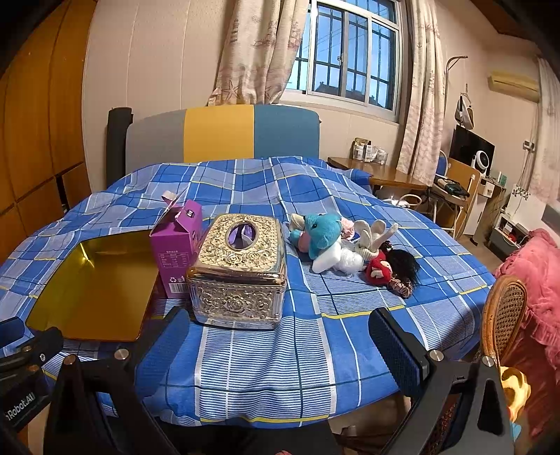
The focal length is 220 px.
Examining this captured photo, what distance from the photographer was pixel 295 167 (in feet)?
2.830

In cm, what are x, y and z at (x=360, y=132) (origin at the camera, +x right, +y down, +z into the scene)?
(63.2, -86.2, 140.9)

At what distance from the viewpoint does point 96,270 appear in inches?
13.60

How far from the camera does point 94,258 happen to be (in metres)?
0.377

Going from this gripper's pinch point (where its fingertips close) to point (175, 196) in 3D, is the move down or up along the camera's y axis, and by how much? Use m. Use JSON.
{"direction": "up", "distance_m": 0.115}

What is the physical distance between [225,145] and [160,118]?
0.435 m

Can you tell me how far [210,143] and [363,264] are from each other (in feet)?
3.214

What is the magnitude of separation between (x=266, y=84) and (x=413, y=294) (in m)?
1.280

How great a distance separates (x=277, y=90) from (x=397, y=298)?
1.247 metres

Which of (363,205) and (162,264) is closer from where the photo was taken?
(162,264)

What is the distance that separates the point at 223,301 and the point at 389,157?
6.053ft

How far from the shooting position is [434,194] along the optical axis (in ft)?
4.822

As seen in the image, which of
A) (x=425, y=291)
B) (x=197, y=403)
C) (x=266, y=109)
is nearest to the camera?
(x=197, y=403)

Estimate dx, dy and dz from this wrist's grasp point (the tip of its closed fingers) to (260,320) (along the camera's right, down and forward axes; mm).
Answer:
(-25, 62, 137)

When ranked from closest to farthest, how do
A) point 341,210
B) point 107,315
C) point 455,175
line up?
point 107,315 < point 341,210 < point 455,175

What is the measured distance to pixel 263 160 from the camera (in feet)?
3.385

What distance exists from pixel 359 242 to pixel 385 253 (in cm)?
7.2

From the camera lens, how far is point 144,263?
38.5 cm

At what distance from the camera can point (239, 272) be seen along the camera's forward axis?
0.234 m

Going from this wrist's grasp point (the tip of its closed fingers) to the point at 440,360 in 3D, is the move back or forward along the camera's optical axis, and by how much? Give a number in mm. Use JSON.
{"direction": "back", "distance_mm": 72}

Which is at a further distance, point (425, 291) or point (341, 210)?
point (341, 210)

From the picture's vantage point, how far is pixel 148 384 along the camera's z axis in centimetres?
5.9

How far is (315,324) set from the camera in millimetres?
295

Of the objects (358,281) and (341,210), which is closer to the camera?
(358,281)

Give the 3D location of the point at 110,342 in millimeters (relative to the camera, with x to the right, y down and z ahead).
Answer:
(-198, 115, 176)

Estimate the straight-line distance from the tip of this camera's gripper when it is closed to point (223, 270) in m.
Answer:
0.120

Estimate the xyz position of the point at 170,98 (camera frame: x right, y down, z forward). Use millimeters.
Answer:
(-688, -927, 1005)
